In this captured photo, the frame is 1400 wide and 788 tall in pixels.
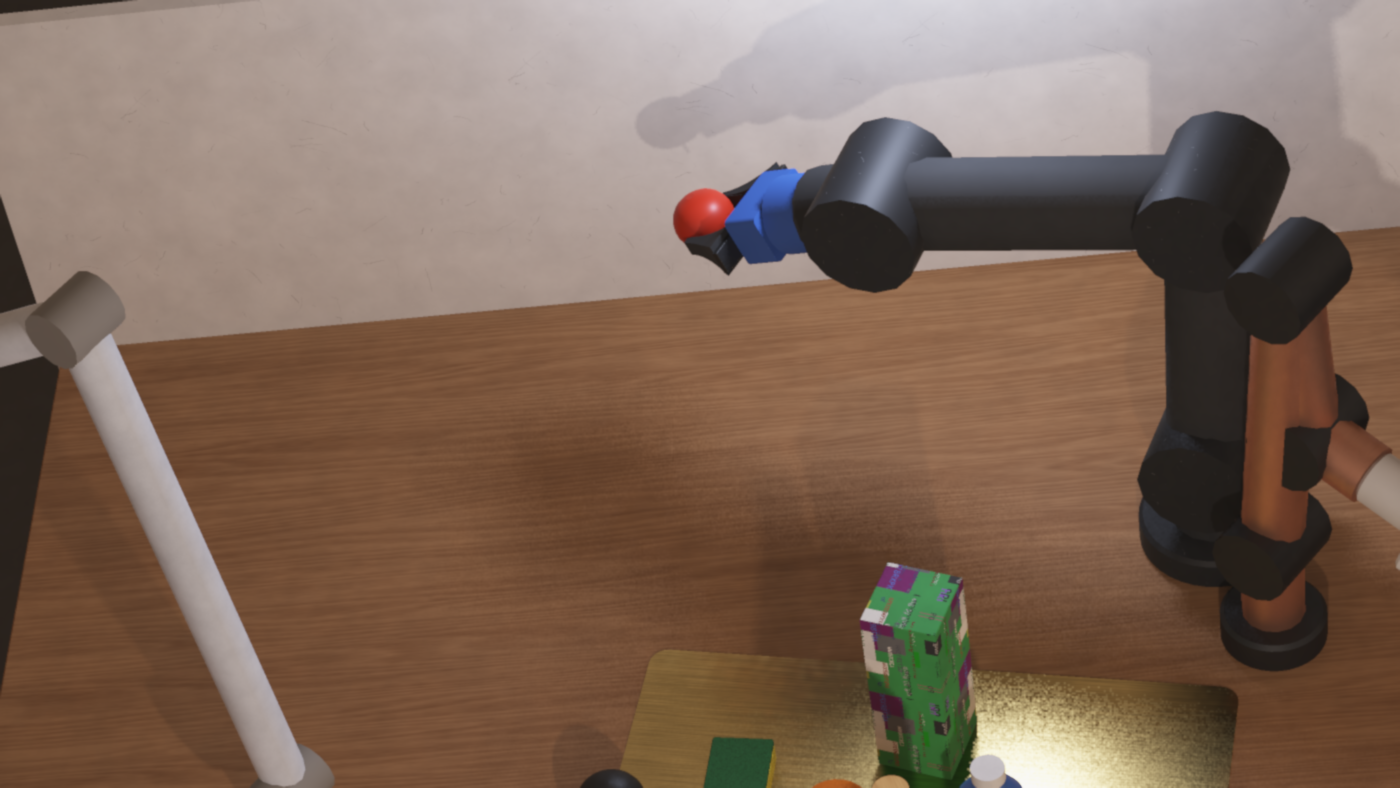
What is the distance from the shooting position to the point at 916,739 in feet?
10.647

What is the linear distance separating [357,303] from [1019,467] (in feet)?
2.433

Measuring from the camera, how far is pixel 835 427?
11.871ft

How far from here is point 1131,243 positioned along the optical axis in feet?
10.379

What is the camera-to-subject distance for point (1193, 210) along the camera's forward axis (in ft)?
10.136

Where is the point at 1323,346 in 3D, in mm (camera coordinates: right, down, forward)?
(530, -40, 3059)

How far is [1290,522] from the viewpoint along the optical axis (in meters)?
3.205

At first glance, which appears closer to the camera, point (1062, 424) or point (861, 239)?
point (861, 239)

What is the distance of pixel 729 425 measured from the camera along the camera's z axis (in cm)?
363.9

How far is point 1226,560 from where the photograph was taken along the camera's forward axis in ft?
10.682

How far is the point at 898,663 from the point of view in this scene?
3.179 m

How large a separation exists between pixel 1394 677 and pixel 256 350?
125.5cm

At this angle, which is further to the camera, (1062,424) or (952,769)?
(1062,424)

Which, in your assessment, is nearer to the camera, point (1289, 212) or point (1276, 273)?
point (1276, 273)

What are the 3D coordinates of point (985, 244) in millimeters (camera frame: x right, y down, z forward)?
(255, -133, 3214)

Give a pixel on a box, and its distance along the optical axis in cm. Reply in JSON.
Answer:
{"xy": [919, 670], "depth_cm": 317.5}

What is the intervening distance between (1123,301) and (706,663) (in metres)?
0.626

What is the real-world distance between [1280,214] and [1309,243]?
2.374ft
